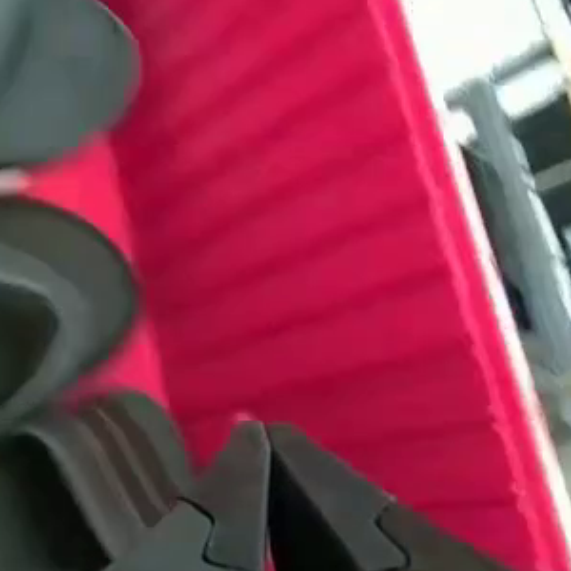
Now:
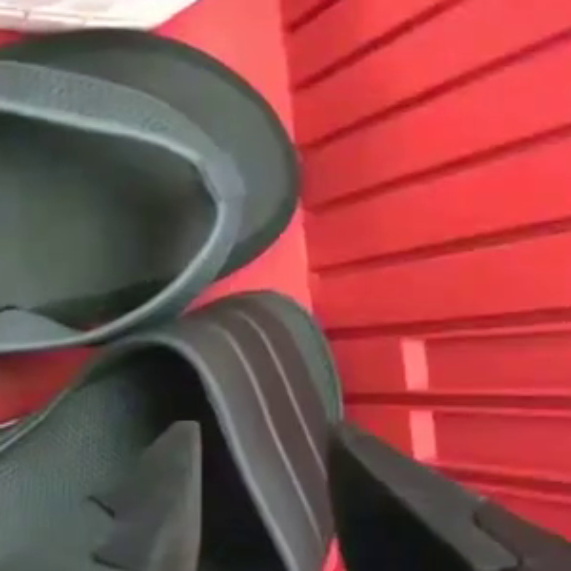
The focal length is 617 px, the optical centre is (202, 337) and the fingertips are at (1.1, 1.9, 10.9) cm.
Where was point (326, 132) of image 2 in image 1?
[160, 254]
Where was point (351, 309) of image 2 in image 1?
[194, 395]
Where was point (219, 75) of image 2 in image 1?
[67, 221]
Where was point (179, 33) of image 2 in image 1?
[36, 193]
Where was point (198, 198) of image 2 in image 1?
[48, 320]
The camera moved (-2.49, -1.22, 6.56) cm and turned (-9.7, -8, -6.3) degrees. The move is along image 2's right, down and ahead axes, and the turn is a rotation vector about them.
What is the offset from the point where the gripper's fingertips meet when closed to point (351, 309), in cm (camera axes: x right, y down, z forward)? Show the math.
Same point in image 1: (194, 395)
Lens distortion: small
With the camera's turn undone = (194, 395) rotated by (9.7, 8, 6.3) degrees = (280, 294)
Disparity in x = 280 - 351 = -71 px
Pixels from centre = 280 - 202 = 78 px
Depth = (focal length * move right - pixels from centre * move ahead) / disparity = (617 * (-2.49) - 78 * 6.56) / (-71) = (-1536.33 - 511.68) / (-71) = -2048.01 / (-71) = 28.8 cm
Right of the camera = (x - centre x) * depth / focal length = (351 - 202) * 28.8 / 617 = 7.0 cm
Down from the camera = (y - centre y) * depth / focal length = (309 - 337) * 28.8 / 617 = -1.3 cm
Offset = (right, down, depth) - fingertips = (7.0, -1.3, 28.8) - (1.1, 1.9, 10.9) = (5.9, -3.2, 17.9) cm
Would the fingertips close on that exact spot? no
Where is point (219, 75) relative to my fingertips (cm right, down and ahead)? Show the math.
Same point in image 1: (67, 221)
Lens distortion: small
With the camera's turn undone = (67, 221) rotated by (9.7, 8, 6.3) degrees = (170, 102)
Disparity in x = 170 - 219 = -49 px
Pixels from centre = 170 - 202 = -32 px
Depth = (focal length * move right - pixels from centre * move ahead) / disparity = (617 * (-2.49) - (-32) * 6.56) / (-49) = (-1536.33 - (-209.92)) / (-49) = -1326.41 / (-49) = 27.1 cm
Right of the camera = (x - centre x) * depth / focal length = (219 - 202) * 27.1 / 617 = 0.7 cm
Down from the camera = (y - centre y) * depth / focal length = (75 - 337) * 27.1 / 617 = -11.5 cm
Offset = (right, down, depth) - fingertips = (0.7, -11.5, 27.1) - (1.1, 1.9, 10.9) = (-0.4, -13.4, 16.2) cm
Would the fingertips close on that exact spot? no
